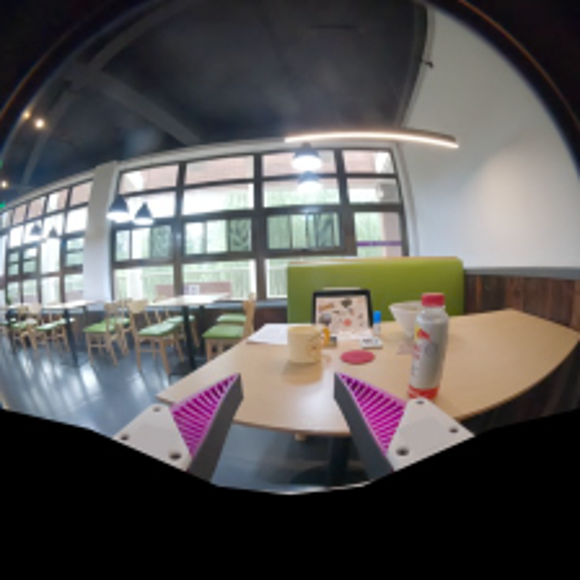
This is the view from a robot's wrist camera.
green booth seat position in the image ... (379, 280)
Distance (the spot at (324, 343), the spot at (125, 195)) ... 4.21 meters
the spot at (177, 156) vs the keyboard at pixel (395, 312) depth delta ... not in this picture
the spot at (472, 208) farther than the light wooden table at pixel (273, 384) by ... 0.84 meters
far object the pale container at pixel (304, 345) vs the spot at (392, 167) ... the spot at (392, 167)
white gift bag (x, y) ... not in frame
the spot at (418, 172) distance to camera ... 2.22 meters
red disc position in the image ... (358, 358)
